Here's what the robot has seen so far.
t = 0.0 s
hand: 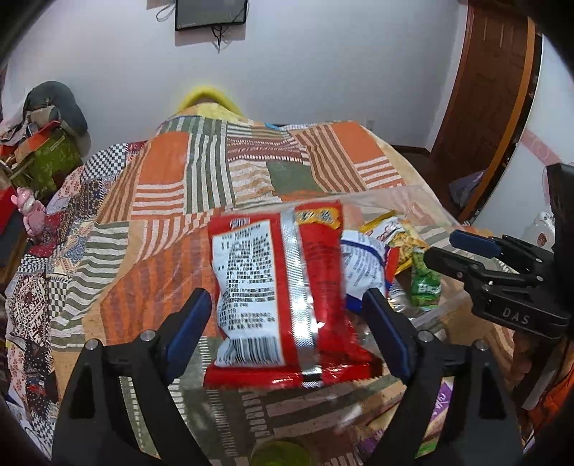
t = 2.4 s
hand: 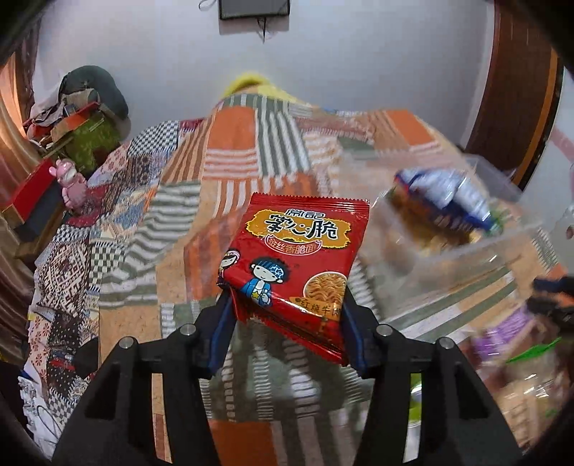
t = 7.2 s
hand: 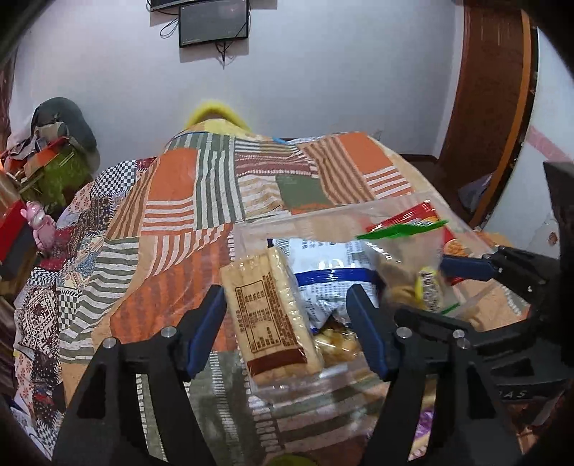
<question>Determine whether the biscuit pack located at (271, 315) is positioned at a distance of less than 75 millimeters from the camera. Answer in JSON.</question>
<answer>{"value": false}</answer>
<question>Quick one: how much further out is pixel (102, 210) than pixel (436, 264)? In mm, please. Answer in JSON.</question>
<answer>{"value_mm": 479}</answer>
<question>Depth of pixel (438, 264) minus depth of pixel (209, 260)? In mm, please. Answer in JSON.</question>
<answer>{"value_mm": -128}</answer>
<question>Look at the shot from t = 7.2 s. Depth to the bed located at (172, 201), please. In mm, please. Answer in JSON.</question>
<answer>{"value_mm": 441}</answer>
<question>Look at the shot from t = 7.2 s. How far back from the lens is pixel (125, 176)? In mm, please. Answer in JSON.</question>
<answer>{"value_mm": 659}</answer>
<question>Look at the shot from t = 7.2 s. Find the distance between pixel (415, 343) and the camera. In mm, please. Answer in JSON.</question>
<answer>{"value_mm": 65}</answer>
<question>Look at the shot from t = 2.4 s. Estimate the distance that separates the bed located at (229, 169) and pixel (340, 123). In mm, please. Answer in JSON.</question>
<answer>{"value_mm": 342}</answer>
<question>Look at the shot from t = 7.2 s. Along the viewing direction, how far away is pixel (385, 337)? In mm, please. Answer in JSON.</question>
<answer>{"value_mm": 74}</answer>
